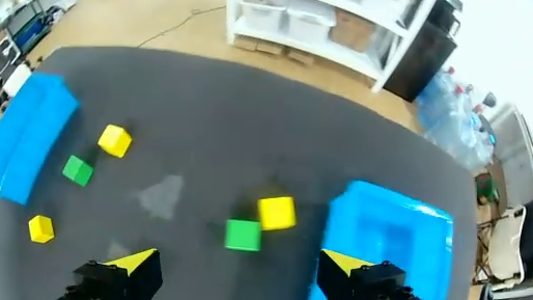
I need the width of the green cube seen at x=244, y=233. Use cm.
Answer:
3.4 centimeters
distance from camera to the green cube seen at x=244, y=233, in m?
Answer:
0.214 meters
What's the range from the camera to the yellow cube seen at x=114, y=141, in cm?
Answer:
24.7 centimeters
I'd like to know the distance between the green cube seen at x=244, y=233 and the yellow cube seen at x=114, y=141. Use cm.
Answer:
20.2 centimeters
